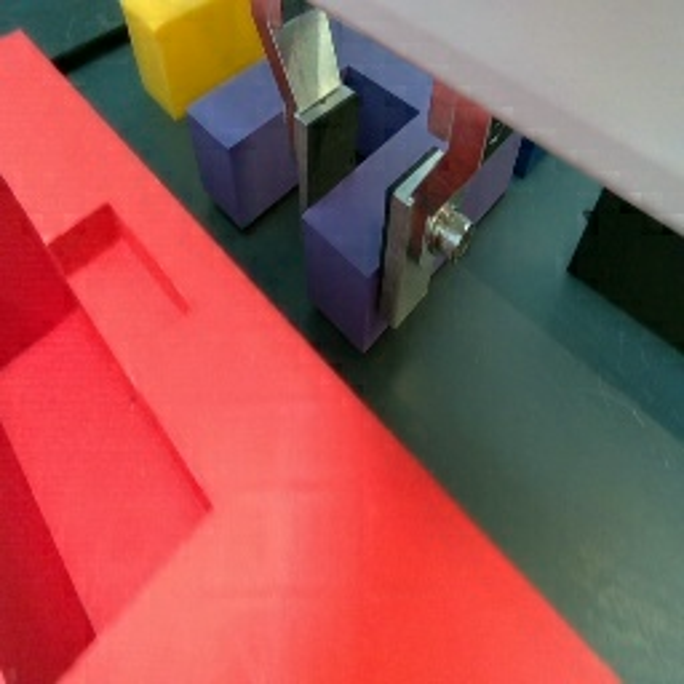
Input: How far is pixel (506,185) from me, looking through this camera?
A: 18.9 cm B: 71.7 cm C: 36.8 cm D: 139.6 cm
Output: A
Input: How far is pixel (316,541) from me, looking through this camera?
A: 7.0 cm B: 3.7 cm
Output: A
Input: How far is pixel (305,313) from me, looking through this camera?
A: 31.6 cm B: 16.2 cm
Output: B
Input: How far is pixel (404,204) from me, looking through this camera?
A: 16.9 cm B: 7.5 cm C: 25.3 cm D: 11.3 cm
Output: D
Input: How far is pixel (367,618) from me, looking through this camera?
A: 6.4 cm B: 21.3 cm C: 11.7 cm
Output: A
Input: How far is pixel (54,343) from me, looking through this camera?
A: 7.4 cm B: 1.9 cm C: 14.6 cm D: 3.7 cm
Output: C
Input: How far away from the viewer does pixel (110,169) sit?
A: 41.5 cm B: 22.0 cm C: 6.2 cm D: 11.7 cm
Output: D
